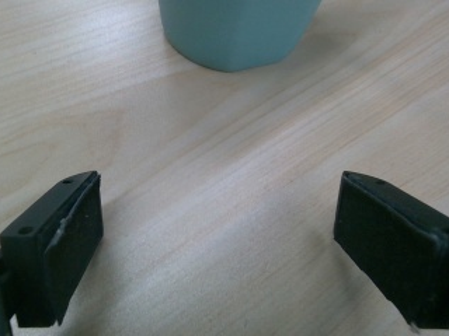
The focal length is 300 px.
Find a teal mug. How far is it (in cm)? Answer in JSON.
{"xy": [239, 31], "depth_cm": 12.3}
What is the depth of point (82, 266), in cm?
7.8
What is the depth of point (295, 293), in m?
0.099
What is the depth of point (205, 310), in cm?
9.6
